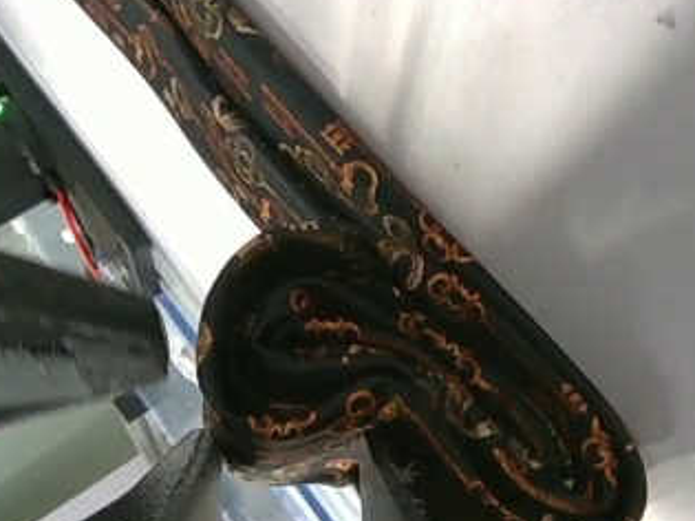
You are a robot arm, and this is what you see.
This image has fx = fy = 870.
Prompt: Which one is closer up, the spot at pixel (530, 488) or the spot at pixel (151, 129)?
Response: spot at pixel (530, 488)

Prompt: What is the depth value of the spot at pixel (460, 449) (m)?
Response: 0.133

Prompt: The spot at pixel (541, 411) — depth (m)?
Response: 0.135

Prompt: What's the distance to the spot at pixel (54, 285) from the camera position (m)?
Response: 0.128

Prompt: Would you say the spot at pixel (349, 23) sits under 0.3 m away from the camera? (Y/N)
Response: Y.

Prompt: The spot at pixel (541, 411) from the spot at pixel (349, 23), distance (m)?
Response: 0.069

